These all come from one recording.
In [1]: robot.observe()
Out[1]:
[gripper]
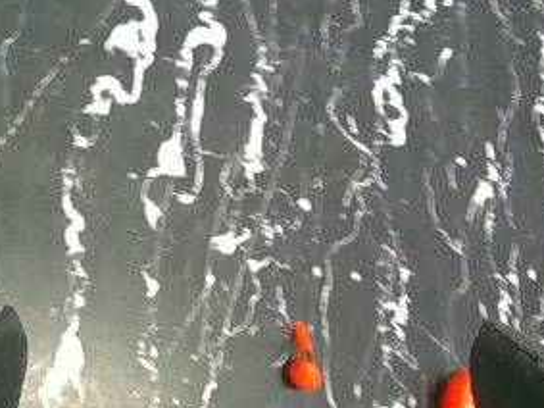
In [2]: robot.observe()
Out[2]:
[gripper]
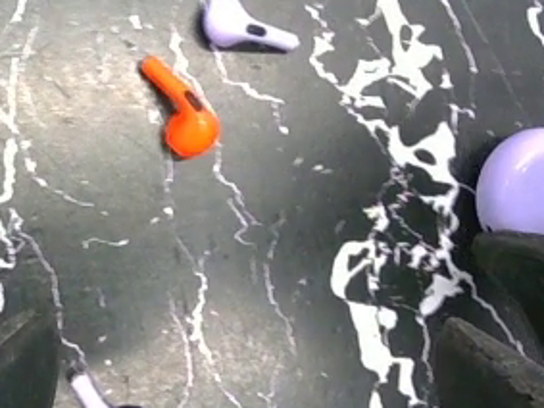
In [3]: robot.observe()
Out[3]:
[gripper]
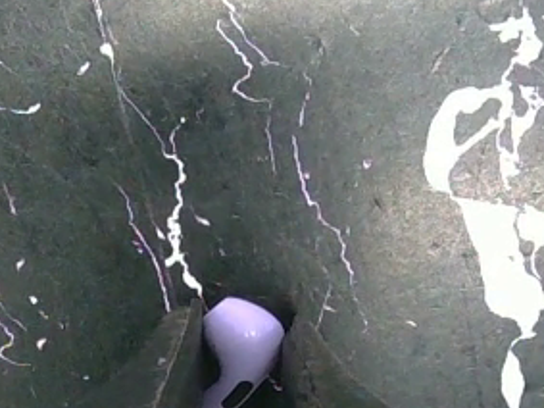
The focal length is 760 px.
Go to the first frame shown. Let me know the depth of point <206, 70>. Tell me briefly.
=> Approximately 38.7 cm.
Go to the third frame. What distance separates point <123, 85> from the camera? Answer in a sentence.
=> The depth is 13.9 cm.
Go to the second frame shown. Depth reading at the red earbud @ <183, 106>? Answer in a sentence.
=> The red earbud @ <183, 106> sits about 22.7 cm away.
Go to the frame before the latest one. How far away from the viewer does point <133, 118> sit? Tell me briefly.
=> Roughly 23.3 cm from the viewpoint.
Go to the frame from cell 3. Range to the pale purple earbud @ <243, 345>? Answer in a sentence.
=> I'd estimate 14.2 cm.
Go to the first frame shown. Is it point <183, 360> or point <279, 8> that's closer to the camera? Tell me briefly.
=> Looks like point <183, 360>.
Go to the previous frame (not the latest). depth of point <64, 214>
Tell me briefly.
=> Roughly 22.5 cm from the viewpoint.
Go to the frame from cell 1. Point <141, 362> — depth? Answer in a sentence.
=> I'd say 32.5 cm.
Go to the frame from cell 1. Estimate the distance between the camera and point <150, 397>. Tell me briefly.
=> Estimated at 32.4 cm.
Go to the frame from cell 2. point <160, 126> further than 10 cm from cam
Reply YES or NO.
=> YES
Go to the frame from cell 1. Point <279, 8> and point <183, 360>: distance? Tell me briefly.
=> Roughly 20.6 cm in a straight line.
